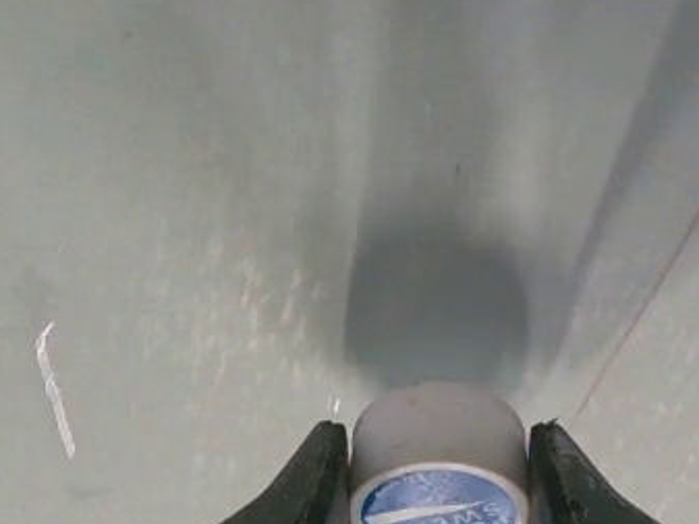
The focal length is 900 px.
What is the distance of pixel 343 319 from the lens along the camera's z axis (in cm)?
14.7

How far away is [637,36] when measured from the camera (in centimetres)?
11.5

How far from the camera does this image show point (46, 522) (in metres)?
0.19

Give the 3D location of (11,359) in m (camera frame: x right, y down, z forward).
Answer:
(-0.058, 0.017, 0.160)

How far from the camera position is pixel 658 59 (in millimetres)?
116

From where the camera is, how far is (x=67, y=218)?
0.14 m

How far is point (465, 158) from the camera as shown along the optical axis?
0.419ft

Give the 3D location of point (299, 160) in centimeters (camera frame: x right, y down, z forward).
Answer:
(-0.7, -1.4, 13.1)

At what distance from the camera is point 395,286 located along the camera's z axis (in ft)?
0.47

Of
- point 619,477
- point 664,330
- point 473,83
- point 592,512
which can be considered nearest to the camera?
point 592,512

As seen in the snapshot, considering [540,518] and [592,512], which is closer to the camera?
[592,512]

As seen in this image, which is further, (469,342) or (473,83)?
(469,342)

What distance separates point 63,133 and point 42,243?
0.067ft

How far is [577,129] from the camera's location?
123mm

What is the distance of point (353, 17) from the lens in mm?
118

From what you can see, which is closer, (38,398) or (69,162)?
(69,162)

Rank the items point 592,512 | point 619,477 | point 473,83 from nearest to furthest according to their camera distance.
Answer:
1. point 592,512
2. point 473,83
3. point 619,477

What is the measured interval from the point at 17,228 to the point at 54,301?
0.046 ft

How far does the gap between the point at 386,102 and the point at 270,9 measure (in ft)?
0.06

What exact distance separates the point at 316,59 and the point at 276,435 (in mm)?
74

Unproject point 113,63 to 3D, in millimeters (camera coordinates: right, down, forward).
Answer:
(-31, -26, 125)

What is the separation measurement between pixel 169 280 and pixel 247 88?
0.04m

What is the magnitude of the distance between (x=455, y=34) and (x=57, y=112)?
5.6cm
